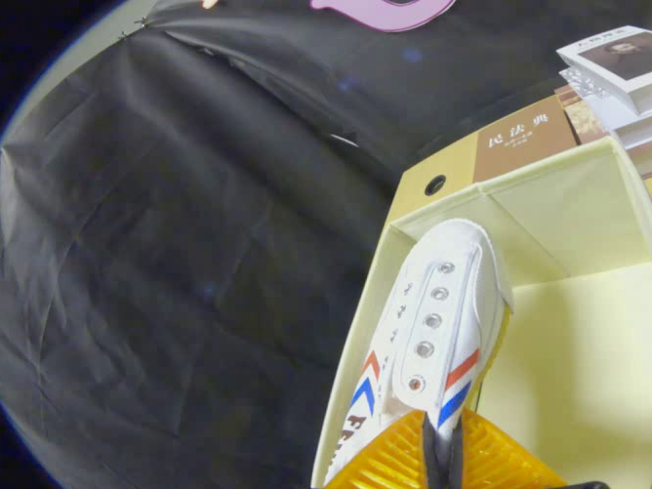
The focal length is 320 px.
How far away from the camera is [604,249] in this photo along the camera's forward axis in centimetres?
18.0

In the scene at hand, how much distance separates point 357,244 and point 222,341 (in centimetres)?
47.6

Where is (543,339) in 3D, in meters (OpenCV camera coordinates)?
(0.193, 0.098, 0.230)

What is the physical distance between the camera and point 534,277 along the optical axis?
0.841 ft

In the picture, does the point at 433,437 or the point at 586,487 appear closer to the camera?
the point at 586,487

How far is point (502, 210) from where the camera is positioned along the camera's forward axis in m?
0.198

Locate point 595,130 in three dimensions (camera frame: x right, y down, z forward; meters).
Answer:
(0.304, -0.182, 0.267)

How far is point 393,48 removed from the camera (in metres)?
0.658

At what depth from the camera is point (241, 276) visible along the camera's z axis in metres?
0.759

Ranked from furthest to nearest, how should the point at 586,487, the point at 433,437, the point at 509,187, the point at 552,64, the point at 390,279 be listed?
1. the point at 552,64
2. the point at 390,279
3. the point at 509,187
4. the point at 433,437
5. the point at 586,487

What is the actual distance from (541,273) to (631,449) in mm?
205

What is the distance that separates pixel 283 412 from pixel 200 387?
21.4cm

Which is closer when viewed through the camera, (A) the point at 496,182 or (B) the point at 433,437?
(B) the point at 433,437

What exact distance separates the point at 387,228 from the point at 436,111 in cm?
65.9

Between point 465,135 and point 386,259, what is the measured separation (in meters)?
0.692

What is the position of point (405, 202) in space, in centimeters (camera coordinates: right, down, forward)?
(16.7, -10.6, 67.7)

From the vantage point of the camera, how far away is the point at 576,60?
0.922 ft

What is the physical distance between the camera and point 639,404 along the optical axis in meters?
0.118

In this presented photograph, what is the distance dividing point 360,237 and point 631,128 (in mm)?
765

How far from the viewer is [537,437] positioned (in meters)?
0.180

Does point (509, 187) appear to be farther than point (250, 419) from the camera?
No

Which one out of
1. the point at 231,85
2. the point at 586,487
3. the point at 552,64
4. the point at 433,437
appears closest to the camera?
the point at 586,487

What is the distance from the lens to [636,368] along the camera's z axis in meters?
0.136
